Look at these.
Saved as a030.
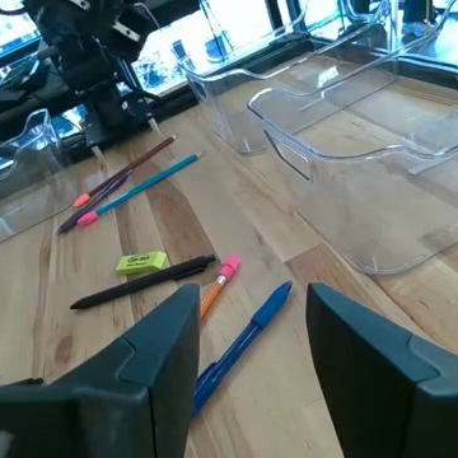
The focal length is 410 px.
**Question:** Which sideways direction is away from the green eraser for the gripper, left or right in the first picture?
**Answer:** right

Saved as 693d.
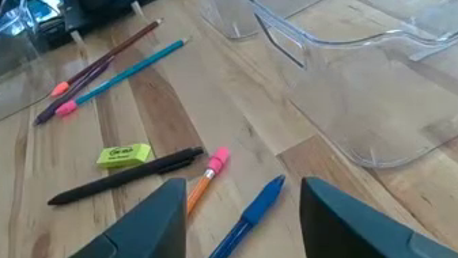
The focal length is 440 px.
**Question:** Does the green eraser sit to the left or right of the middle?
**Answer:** left

